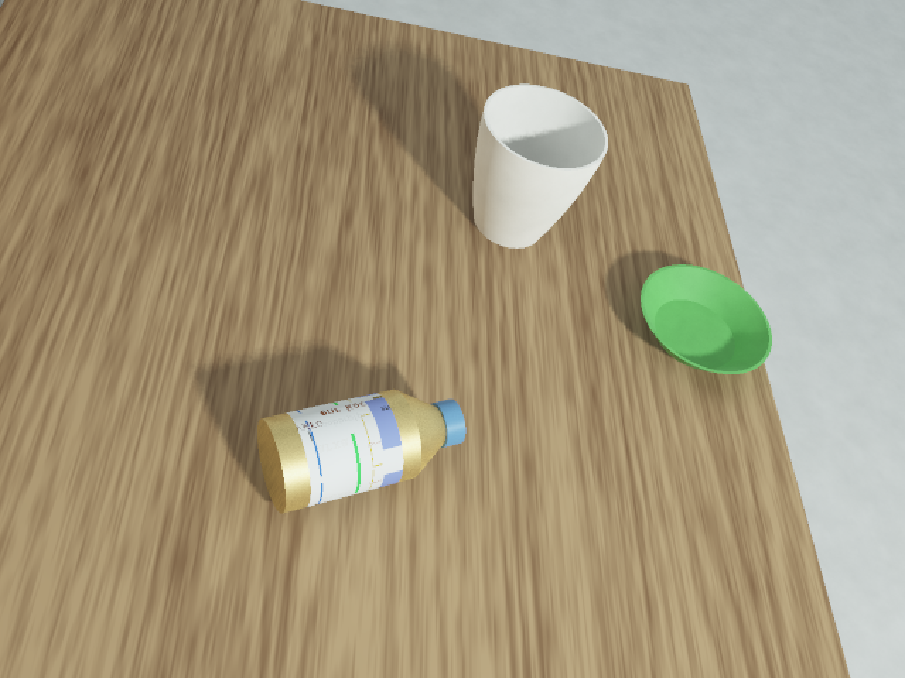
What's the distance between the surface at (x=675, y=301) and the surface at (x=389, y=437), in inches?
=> 12.6 inches
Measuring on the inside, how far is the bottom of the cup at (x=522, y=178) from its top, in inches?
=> 4.0 inches
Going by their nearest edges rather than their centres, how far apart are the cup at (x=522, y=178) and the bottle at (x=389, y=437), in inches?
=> 7.1 inches
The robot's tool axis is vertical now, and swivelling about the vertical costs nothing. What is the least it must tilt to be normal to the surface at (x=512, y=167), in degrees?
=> 86°
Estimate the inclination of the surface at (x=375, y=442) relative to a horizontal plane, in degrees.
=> 30°
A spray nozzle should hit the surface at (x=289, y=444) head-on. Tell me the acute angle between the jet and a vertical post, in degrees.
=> 7°
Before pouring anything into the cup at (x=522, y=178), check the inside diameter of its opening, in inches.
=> 3.7 inches
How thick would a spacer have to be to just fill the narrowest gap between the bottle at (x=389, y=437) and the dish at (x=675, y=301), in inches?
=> 7.5 inches
